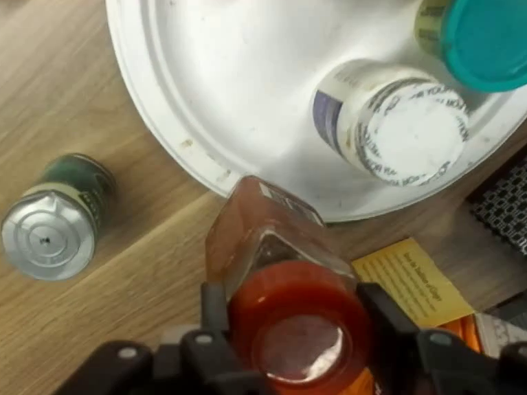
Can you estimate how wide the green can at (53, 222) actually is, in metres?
0.039 metres
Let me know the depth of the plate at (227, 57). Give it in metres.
0.257 metres
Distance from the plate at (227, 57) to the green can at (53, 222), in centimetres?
12.1 centimetres
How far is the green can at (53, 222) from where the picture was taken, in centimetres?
23.0 centimetres
